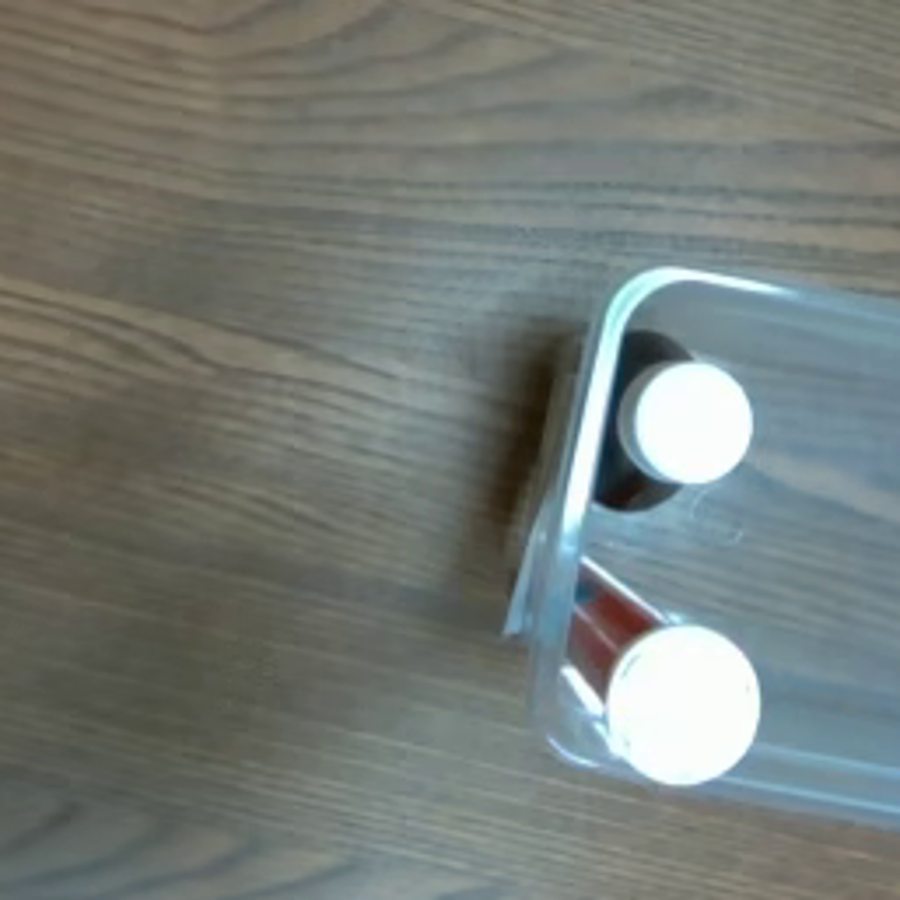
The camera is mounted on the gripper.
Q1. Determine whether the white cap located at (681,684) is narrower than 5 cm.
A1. Yes.

